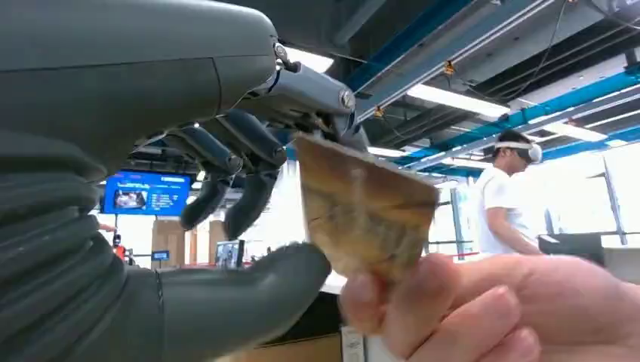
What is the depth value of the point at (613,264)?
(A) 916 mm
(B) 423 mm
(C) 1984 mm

C

